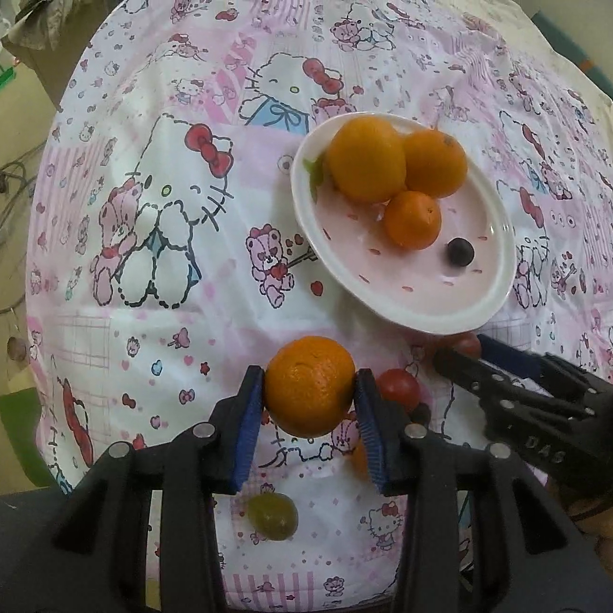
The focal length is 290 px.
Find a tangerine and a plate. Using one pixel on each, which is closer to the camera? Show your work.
Tangerine: pixel (310, 375), depth ≈ 10.4 cm
Plate: pixel (415, 290), depth ≈ 20.1 cm
Depths: 10.4 < 20.1
Closer to the camera: tangerine
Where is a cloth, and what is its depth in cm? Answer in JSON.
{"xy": [174, 271], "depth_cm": 14.9}
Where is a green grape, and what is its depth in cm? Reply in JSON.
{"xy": [273, 516], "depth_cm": 12.4}
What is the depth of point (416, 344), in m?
0.194
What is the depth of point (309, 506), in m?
0.150
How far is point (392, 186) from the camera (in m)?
0.183
